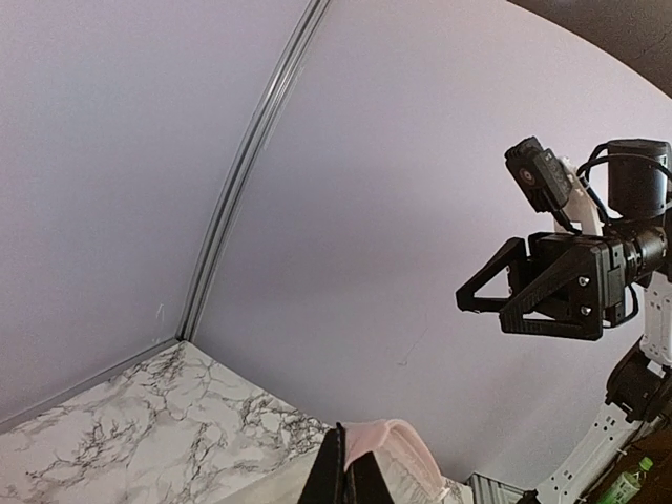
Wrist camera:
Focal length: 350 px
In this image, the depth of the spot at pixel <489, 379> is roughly 0.62 meters.
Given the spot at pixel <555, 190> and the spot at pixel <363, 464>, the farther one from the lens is the spot at pixel <555, 190>.
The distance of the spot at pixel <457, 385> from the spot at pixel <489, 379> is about 0.07 meters.
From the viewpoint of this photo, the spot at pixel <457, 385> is 0.64 meters away.
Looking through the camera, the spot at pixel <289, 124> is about 0.66 meters away.
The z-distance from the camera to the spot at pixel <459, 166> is 0.60 meters.
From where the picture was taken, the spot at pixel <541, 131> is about 0.55 meters away.
